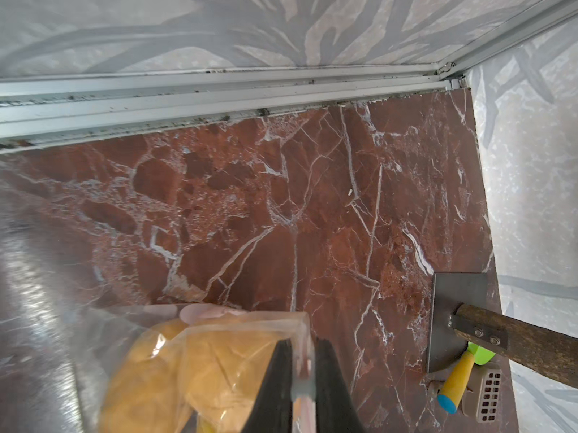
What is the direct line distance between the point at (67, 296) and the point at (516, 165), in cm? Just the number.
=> 60.6
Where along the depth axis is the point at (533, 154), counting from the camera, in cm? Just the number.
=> 36.5
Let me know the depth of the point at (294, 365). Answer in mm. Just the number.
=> 91
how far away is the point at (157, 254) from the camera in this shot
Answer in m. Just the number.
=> 0.219
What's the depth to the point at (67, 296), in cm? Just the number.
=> 19.7
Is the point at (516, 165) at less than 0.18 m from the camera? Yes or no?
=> no
